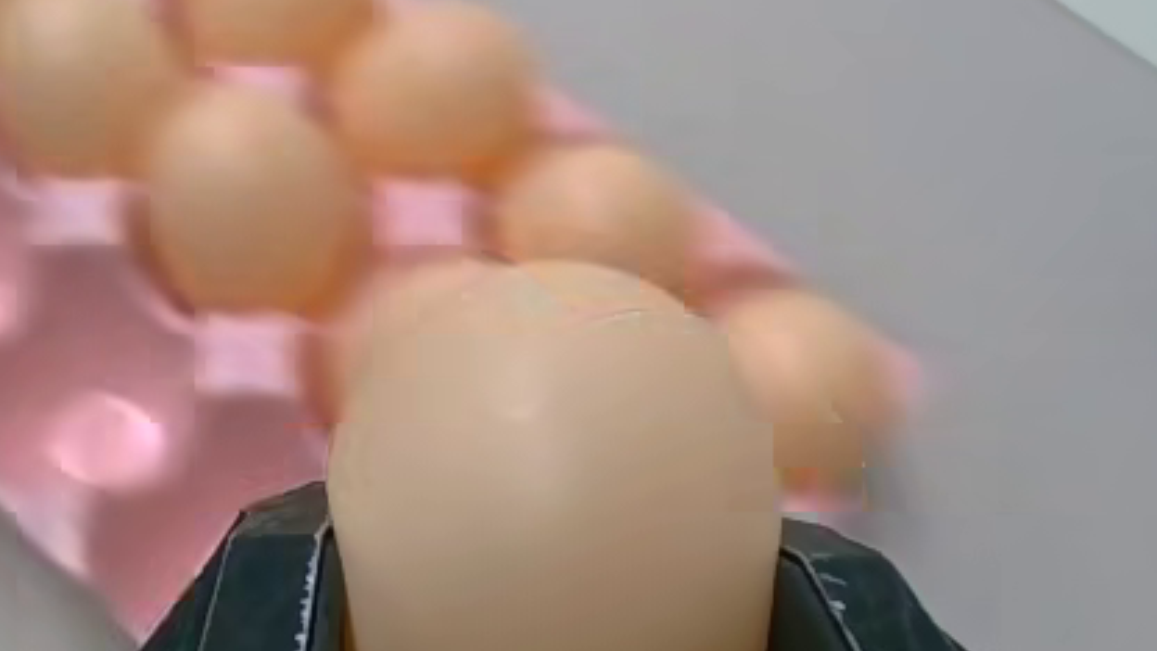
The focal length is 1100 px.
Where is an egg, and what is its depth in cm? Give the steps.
Location: (552, 482)
Edges: (345, 585), (777, 549)
Apparent size = √((777 − 345)² + (585 − 549)²) = 433 px
True size ≈ 3.2 cm
Distance from the camera = focal length × true size ÷ apparent size = 1100 × 3.2 ÷ 433 = 8.1 cm
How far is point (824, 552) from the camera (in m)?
0.082
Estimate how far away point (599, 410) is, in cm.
8.0
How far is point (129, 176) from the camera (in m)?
0.216
